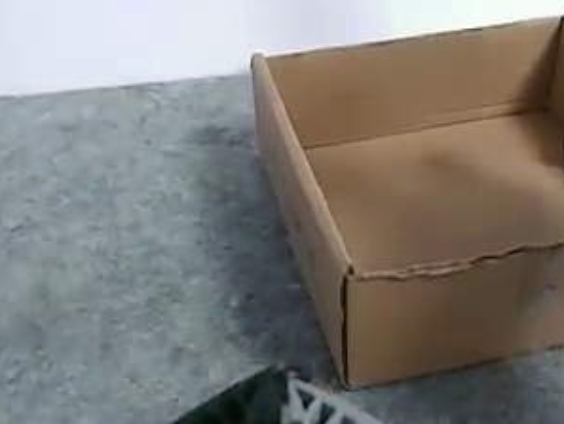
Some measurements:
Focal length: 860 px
> How far from the camera would you say the surface at (422,308) is?
about 0.256 m
> In the actual world, the surface at (350,267) is how far from the surface at (59,206)?
about 0.171 m
> What distance separates the surface at (422,308) from the surface at (240,346)?
about 0.071 m
> Estimate depth: the surface at (240,346).
about 0.294 m
> how far apart the surface at (426,8) and the surface at (88,352)
about 0.264 m
> Depth to the surface at (88,352), please.
about 0.298 m
